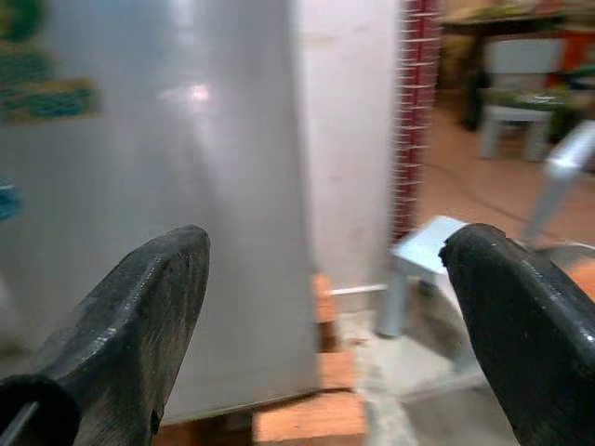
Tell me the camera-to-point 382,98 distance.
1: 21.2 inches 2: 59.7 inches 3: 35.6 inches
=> 3: 35.6 inches
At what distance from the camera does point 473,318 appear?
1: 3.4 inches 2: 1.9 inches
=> 1: 3.4 inches
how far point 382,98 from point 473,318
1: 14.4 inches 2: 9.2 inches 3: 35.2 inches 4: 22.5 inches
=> 3: 35.2 inches
